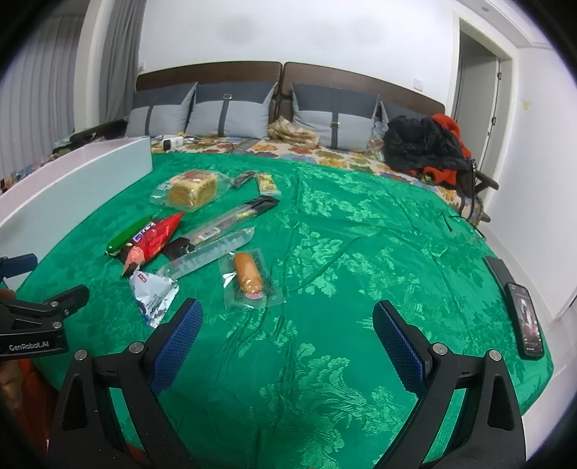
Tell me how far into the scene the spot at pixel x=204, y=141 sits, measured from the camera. Approx. 114.4 cm.
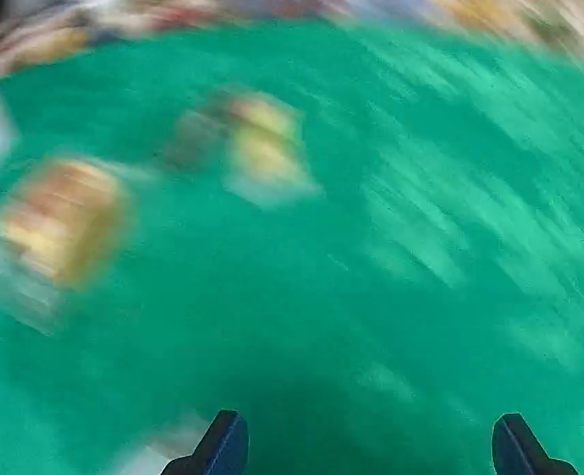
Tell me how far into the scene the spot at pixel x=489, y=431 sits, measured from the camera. Approx. 16.3 cm.
